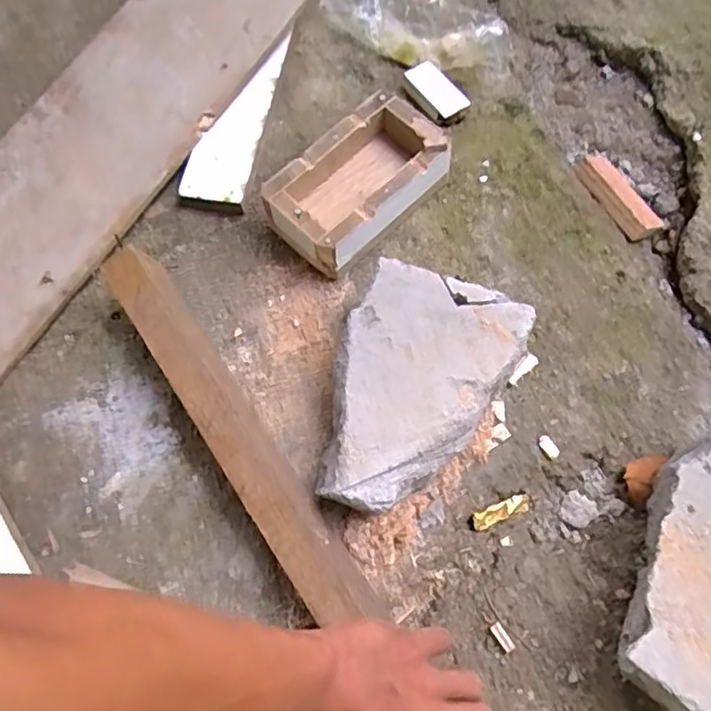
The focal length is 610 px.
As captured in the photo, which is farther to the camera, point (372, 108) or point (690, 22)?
point (690, 22)

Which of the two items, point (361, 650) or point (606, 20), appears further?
point (606, 20)

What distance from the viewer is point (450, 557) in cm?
51.0

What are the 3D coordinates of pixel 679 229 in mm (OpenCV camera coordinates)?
(336, -131, 634)

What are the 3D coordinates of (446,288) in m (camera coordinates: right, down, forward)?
(0.074, -0.055, 0.498)

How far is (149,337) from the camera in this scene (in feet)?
1.696

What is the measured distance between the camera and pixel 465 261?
1.956 ft

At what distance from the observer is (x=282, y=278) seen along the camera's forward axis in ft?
1.950

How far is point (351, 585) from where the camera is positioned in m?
0.451

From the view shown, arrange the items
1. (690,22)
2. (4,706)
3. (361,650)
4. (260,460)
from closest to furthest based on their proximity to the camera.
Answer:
1. (4,706)
2. (361,650)
3. (260,460)
4. (690,22)

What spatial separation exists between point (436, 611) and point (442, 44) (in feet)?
1.910

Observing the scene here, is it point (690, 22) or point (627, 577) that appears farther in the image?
point (690, 22)

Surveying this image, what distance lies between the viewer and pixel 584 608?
48.7 centimetres

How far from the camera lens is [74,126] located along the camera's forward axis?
24.47 inches

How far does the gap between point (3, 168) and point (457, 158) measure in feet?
1.503

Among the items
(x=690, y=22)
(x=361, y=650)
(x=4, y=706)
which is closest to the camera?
(x=4, y=706)

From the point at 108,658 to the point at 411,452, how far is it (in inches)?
10.58

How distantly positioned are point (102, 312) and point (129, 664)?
0.417 meters

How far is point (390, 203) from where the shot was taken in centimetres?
56.8

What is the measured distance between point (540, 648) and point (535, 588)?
0.146 ft

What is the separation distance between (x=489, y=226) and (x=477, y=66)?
0.203 metres

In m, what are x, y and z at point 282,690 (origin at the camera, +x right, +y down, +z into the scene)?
(-0.040, 0.186, 0.339)

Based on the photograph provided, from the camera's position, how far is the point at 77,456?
1.769 ft
